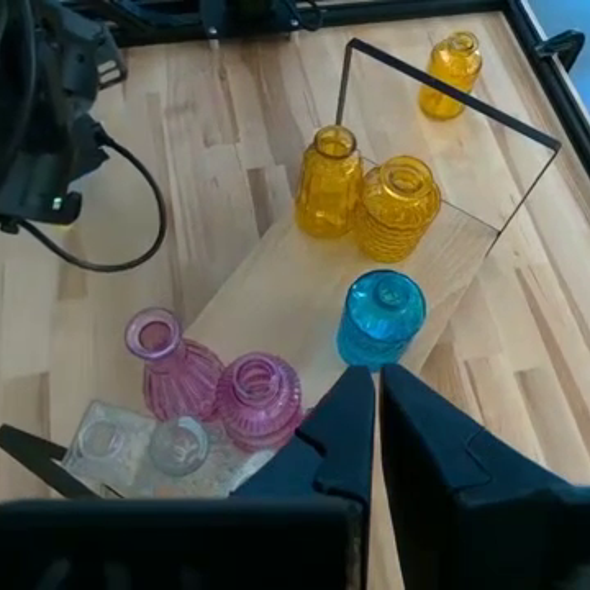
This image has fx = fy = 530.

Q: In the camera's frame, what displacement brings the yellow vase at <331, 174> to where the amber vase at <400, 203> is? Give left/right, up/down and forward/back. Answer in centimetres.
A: Right: 5.8 centimeters, down: 2.7 centimeters, back: 1.0 centimeters
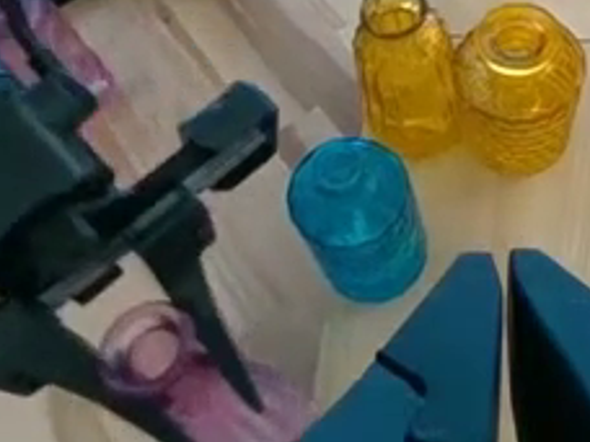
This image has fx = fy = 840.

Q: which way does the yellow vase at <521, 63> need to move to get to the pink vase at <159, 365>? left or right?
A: Left
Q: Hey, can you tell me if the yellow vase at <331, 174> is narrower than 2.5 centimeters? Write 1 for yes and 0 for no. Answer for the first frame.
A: 0
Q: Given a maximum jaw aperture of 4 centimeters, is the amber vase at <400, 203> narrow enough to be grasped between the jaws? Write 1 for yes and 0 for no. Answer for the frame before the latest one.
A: 0
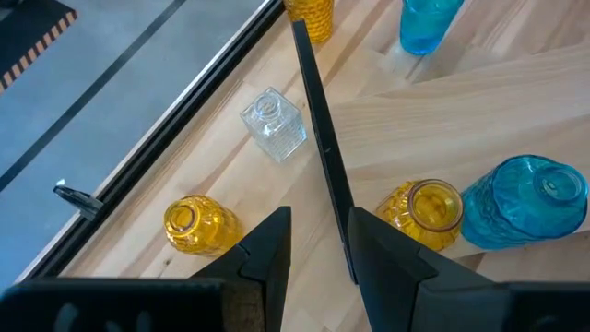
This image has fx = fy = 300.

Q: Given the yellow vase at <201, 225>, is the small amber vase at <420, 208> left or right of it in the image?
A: Right
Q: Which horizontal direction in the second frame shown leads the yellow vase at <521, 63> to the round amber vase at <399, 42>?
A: Left
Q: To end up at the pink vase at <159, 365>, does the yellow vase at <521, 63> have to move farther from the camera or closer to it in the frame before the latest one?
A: Closer
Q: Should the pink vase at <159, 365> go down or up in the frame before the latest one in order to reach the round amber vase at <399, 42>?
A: Up
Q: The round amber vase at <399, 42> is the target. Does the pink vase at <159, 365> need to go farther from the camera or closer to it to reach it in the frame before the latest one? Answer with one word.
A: Farther
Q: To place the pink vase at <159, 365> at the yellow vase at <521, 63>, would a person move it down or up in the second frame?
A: Up
